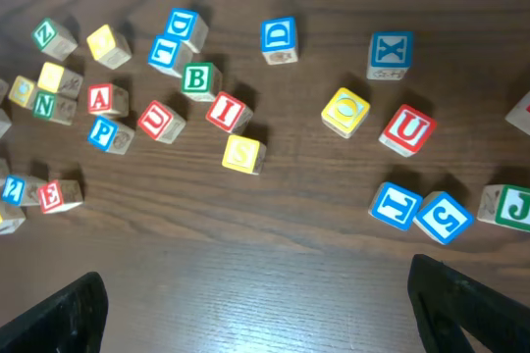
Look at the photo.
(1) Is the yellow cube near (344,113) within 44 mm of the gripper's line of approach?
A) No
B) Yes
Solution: A
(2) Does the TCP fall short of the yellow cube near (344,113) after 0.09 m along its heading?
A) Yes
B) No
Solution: A
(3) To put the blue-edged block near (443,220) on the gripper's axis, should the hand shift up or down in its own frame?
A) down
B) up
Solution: A
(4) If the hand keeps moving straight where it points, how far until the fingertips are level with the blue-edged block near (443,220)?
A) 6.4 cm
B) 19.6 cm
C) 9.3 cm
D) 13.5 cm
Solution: D
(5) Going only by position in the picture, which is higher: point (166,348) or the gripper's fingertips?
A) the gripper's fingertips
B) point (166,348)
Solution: A
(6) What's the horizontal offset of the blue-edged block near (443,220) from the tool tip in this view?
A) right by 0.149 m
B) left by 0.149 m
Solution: A
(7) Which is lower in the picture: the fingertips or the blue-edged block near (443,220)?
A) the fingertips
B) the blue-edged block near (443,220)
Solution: A
